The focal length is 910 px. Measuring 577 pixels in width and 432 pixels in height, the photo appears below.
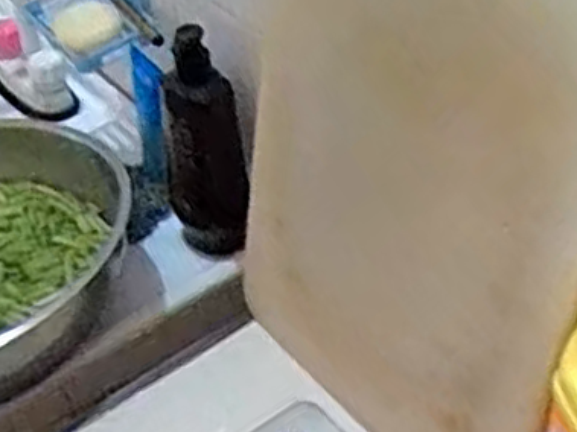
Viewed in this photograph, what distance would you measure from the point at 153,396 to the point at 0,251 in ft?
0.658

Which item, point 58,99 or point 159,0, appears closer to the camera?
point 159,0

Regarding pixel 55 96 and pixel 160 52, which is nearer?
pixel 160 52

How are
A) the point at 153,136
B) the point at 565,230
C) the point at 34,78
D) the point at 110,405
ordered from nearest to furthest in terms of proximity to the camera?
the point at 565,230 < the point at 110,405 < the point at 153,136 < the point at 34,78

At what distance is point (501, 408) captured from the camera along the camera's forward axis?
557mm

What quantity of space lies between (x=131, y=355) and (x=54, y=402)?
2.97 inches

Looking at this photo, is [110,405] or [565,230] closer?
[565,230]

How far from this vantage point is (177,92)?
2.579 feet

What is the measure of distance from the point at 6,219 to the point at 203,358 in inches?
9.76

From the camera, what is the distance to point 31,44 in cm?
107.3

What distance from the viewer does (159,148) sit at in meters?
0.839

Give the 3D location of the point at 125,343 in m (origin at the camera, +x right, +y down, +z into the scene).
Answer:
(-0.142, 0.111, 0.822)

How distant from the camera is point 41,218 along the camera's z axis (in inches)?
33.61

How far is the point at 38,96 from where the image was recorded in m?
1.029

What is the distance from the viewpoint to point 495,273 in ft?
1.682

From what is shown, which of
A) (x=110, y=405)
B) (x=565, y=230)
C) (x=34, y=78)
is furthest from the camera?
(x=34, y=78)

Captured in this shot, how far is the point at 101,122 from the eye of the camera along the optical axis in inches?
41.10

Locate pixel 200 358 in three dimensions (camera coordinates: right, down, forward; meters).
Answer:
(-0.070, 0.113, 0.745)

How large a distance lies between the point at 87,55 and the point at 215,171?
0.156 metres

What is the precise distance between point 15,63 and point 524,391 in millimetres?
734

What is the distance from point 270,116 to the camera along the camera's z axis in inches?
25.22

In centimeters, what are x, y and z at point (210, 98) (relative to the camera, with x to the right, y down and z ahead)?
(-6.6, -10.1, 78.0)

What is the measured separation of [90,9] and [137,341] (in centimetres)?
31.1
